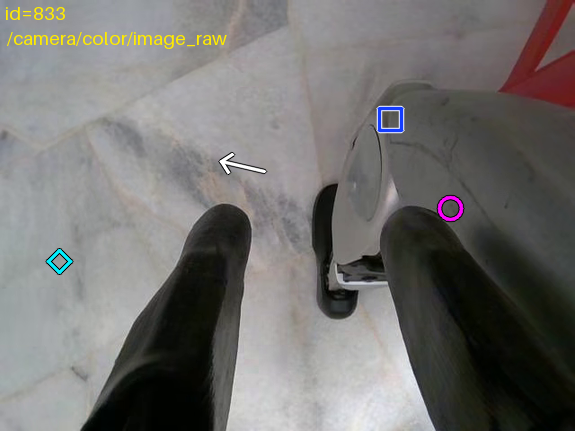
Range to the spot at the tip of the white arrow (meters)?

Estimated at 0.577 metres.

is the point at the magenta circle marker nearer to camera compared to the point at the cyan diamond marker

yes

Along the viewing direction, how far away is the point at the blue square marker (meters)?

The camera is 0.207 metres from the point at the blue square marker.

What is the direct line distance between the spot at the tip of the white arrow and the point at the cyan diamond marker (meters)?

Approximately 0.307 metres.

